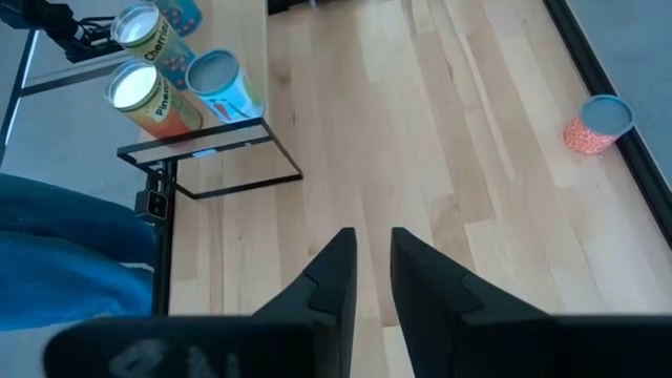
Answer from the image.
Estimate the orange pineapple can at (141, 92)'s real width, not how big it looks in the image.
2.4 inches
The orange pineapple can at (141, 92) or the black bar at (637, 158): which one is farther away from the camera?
The black bar
